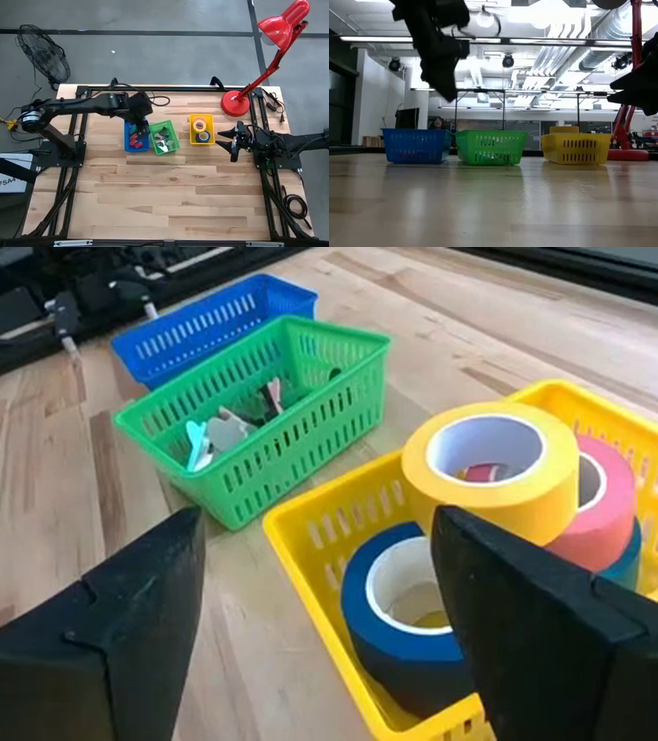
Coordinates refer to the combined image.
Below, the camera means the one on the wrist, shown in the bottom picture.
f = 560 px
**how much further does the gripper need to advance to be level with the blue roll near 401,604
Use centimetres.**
Roughly 7.5 cm ahead of the tips.

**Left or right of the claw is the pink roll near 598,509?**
I'd say right.

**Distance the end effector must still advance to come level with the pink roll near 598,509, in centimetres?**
7.9 cm or so.

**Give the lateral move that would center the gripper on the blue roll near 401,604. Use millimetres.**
37 mm right, more or less.

